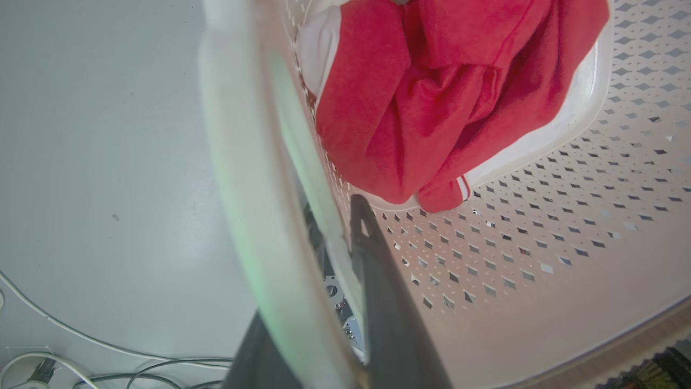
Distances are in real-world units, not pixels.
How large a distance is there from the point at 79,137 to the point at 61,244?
16.2cm

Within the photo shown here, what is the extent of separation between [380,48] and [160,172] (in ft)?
1.335

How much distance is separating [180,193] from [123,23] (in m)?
0.250

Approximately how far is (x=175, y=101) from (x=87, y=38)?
13.7 centimetres

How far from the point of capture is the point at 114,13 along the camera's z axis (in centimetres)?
34.2

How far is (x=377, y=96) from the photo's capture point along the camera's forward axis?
0.166m

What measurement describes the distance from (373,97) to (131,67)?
1.308 ft

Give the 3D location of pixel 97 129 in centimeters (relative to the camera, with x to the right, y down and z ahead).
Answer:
(-37.3, -8.6, 38.4)

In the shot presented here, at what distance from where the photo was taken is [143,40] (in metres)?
0.361

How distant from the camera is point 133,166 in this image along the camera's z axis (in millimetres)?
403

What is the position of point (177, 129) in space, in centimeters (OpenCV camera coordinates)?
(-25.6, -8.7, 40.1)

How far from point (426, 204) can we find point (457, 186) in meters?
0.034

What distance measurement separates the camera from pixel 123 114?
0.385 metres

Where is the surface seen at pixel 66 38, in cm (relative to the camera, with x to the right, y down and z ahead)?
(-38.4, -20.4, 33.8)

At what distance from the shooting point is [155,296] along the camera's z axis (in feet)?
1.434

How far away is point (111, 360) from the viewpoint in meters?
0.459

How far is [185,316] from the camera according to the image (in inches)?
17.69

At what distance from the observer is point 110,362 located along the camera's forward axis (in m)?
0.459
